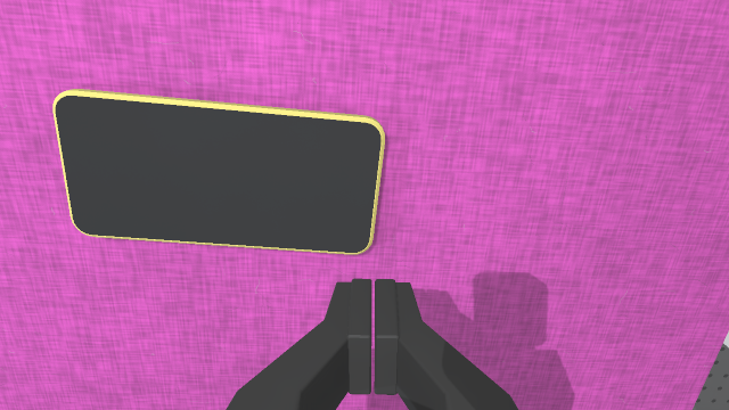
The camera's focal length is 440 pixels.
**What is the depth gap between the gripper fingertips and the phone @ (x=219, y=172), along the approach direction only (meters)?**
~0.083m

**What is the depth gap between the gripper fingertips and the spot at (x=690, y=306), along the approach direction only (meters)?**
~0.105m

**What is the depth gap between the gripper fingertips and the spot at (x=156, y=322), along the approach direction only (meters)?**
~0.085m

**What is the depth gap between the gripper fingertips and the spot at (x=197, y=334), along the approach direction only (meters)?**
~0.086m

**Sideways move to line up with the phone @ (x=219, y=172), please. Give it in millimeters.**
75mm left

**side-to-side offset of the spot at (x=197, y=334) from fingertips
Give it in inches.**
4.0in left

